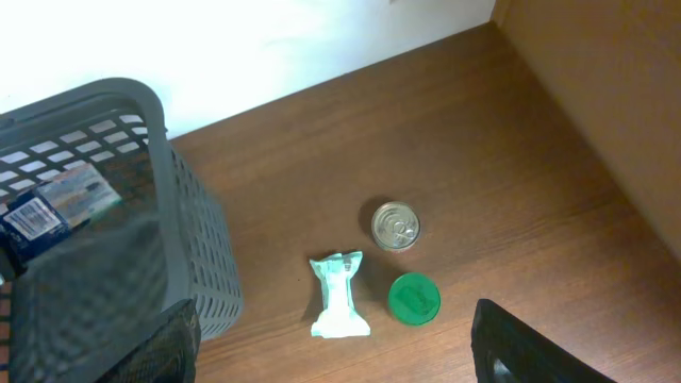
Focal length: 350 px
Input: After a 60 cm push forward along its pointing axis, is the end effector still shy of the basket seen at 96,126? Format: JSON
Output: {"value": false}
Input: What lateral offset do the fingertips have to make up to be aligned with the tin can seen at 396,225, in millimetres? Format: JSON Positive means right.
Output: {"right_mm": 88}
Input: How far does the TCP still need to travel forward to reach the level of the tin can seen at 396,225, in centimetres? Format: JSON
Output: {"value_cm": 39.0}
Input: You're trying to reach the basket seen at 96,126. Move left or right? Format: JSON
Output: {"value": "left"}
